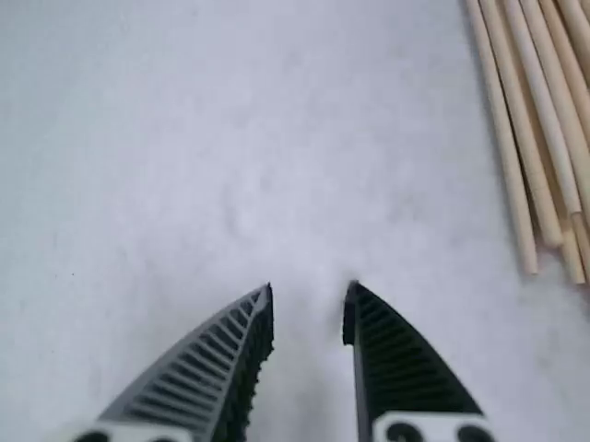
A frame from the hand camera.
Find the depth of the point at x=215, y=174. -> 18.5 cm
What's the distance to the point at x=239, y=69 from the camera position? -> 19.9 cm
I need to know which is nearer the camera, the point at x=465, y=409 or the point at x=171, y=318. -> The point at x=465, y=409
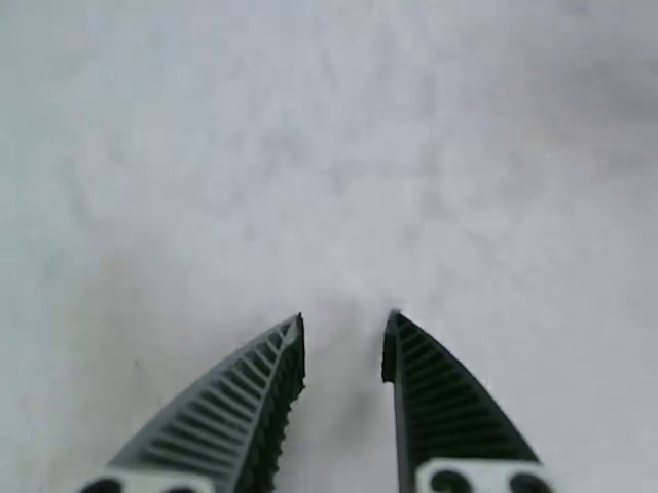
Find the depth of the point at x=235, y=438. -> 8.9 cm
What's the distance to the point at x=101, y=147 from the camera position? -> 17.7 cm
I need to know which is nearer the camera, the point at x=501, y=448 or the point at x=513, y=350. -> The point at x=501, y=448
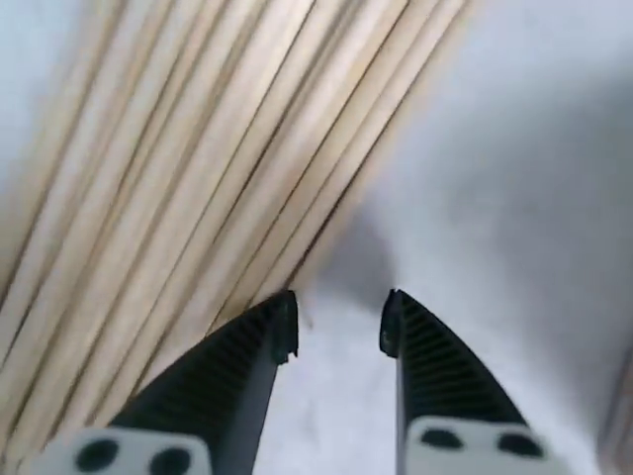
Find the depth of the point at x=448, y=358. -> 10.0 cm
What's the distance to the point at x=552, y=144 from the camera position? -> 12.6 cm
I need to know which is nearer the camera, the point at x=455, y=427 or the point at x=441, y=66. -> The point at x=455, y=427
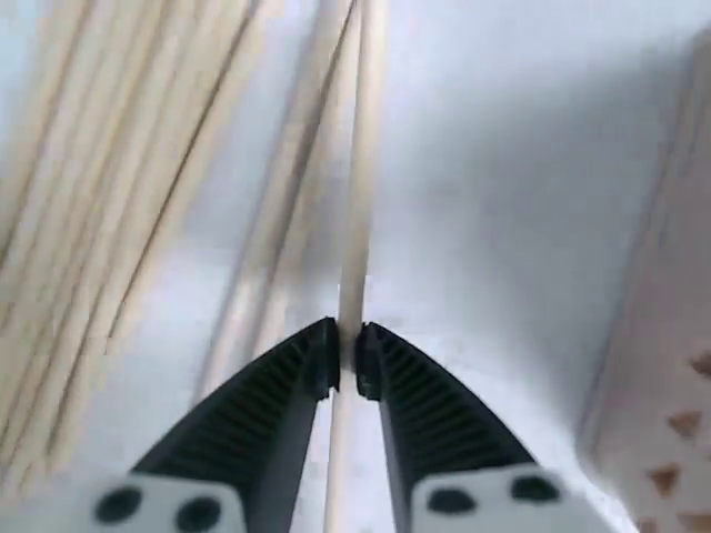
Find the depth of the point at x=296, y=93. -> 14.0 cm
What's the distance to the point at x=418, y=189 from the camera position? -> 14.4 cm
